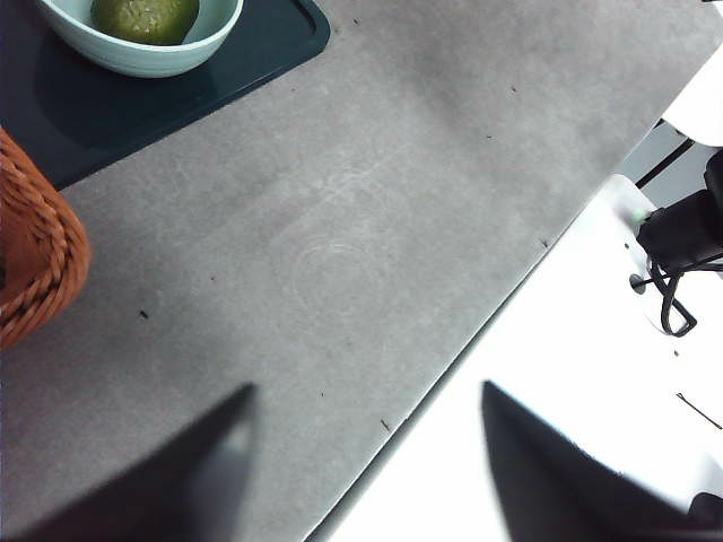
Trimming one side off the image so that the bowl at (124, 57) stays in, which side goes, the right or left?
right

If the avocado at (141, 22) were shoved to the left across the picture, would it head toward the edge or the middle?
the edge

